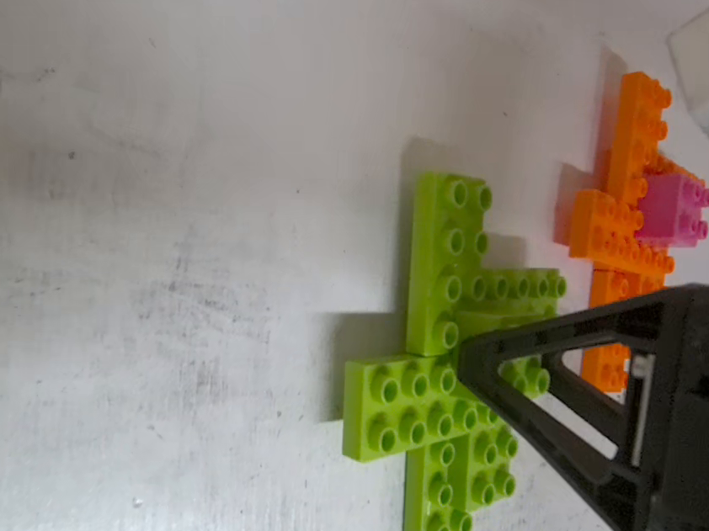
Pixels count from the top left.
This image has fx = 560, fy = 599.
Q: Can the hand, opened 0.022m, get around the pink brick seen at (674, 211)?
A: nope
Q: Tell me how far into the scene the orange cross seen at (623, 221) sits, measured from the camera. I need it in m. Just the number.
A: 0.286
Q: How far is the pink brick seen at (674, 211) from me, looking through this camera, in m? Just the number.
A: 0.286
